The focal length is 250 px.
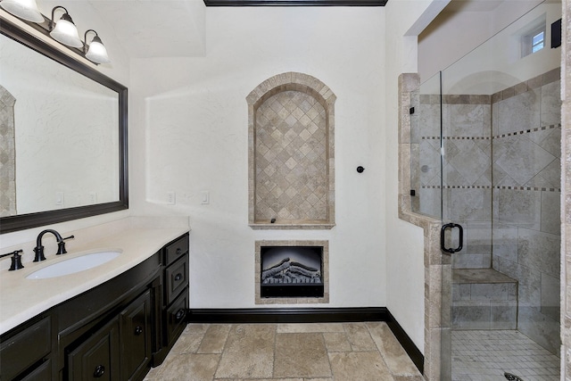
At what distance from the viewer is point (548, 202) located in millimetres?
1636

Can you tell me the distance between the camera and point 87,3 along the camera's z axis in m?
1.94

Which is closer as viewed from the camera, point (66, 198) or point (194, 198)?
point (66, 198)

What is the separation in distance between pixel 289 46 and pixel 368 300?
259 centimetres

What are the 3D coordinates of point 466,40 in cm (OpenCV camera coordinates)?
(190, -158, 264)

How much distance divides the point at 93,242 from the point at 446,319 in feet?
8.53

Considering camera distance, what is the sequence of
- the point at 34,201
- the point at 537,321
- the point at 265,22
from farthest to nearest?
1. the point at 265,22
2. the point at 537,321
3. the point at 34,201

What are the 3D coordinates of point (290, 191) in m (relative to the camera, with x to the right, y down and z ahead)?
(0.05, 0.01, 2.70)

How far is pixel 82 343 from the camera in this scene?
3.83ft

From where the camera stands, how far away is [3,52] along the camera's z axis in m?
1.36

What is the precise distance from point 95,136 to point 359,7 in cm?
264

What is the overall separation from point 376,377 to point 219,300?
4.86 feet

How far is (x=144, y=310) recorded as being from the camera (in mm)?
1662

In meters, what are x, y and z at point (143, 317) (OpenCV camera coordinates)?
(-0.94, 0.83, 1.65)

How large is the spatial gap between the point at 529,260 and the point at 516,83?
1.30 metres

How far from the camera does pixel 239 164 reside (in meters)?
2.44

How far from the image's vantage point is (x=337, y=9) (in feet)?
7.95

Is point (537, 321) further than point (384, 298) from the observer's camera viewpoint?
No

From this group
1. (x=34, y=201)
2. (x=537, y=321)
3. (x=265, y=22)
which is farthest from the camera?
(x=265, y=22)

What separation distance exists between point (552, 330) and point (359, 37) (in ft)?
9.04

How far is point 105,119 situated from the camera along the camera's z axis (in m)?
2.15

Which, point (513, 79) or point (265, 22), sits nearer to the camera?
point (513, 79)

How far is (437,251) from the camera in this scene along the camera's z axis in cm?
167
